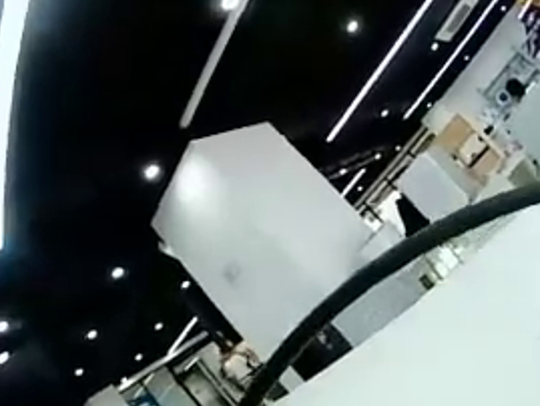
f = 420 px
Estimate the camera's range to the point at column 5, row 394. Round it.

About 13ft from the camera.

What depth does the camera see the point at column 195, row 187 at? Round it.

The point at column 195, row 187 sits about 11ft away.

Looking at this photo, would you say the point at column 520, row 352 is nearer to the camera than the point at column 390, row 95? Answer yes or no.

yes

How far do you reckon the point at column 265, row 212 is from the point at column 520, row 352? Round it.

Looks like 9ft.

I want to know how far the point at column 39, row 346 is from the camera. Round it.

It's 13ft away.

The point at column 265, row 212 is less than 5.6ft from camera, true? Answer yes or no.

no

